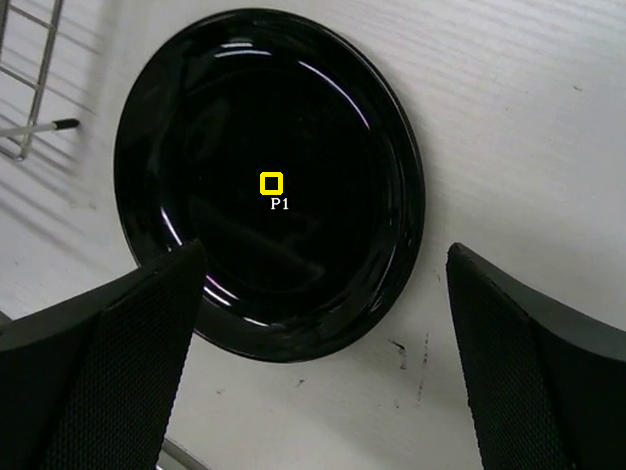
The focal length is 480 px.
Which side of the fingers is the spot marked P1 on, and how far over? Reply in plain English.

Just about 2.5 cm to the left.

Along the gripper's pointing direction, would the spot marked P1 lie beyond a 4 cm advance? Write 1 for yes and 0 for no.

1

